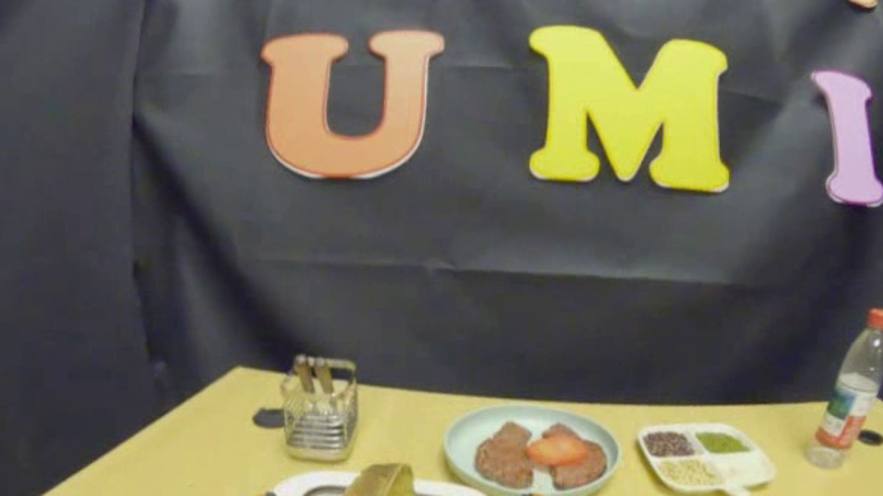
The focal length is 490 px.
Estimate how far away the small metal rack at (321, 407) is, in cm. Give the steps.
Actual span ≈ 8.3 cm
Edges: (281, 408), (357, 408)
Apparent span = 357 - 281 = 76 px
Depth = focal length × actual span / apparent span = 490 × 8.3 / 76 = 53.5 cm
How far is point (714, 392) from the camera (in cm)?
76.9
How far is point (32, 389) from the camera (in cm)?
59.1
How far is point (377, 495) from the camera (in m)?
0.149
